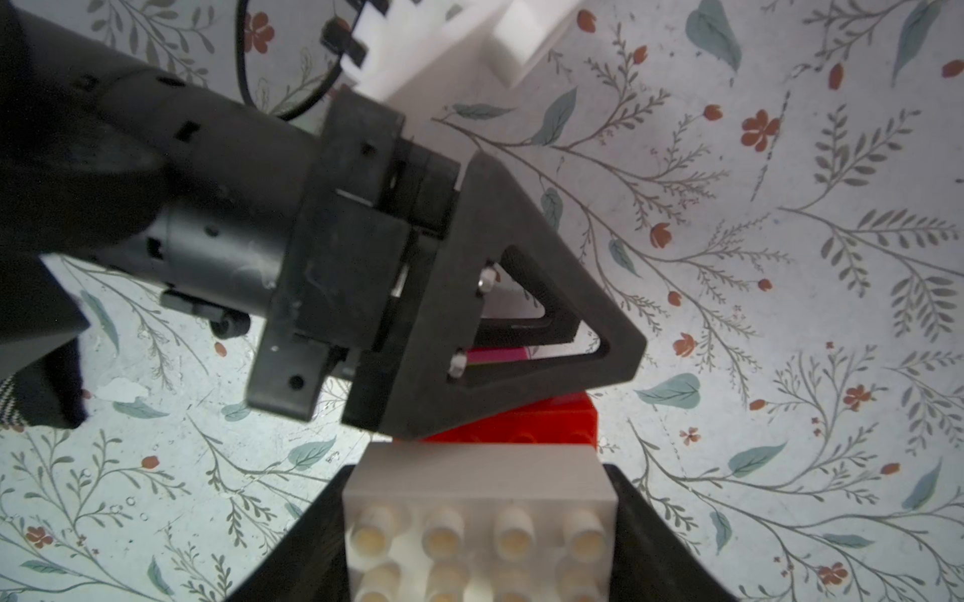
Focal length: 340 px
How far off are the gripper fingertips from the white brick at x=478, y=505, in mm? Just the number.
25
